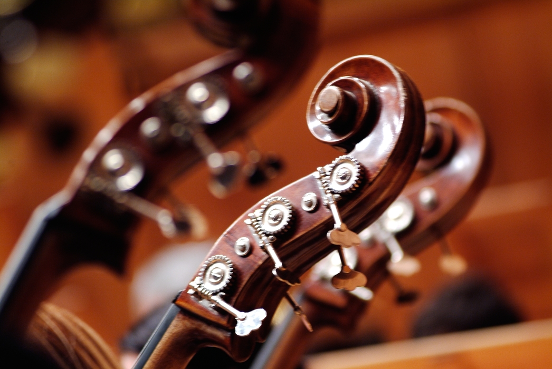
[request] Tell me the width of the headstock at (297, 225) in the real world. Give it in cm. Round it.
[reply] 9cm
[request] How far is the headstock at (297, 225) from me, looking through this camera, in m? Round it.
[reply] 0.78m
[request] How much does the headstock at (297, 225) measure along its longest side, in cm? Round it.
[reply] 34cm
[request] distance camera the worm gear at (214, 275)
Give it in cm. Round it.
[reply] 81cm
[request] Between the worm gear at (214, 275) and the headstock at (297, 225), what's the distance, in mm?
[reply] 96mm
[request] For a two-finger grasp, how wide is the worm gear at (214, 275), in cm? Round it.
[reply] 3cm
